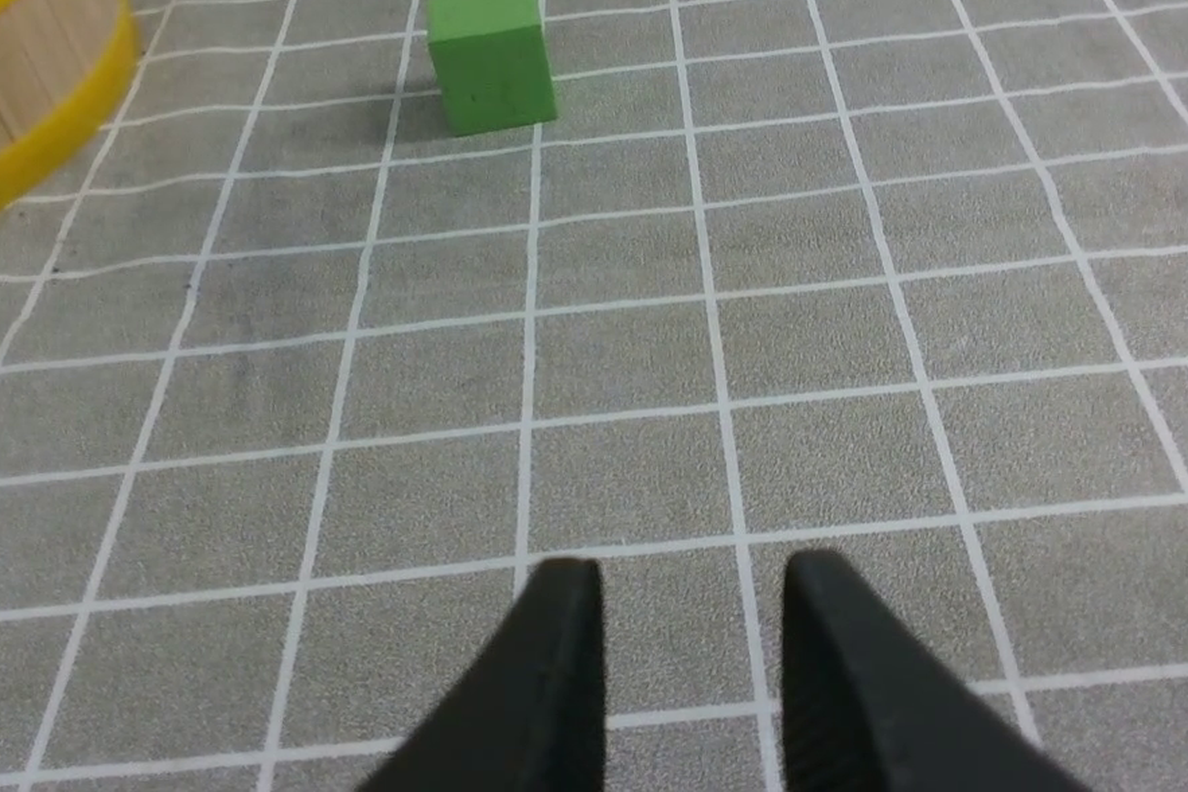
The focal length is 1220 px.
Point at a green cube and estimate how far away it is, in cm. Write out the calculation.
Location: (483, 14)
Opposite edges: (434, 64), (544, 45)
Span in the image = sqrt((544 - 434)^2 + (64 - 45)^2) = 112 px
True span: about 3.5 cm
Depth = focal length * true span / span in the image = 1220 * 3.5 / 112 = 38.1 cm
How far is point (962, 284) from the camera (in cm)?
32.3
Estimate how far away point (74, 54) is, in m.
0.415
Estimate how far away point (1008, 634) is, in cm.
24.5
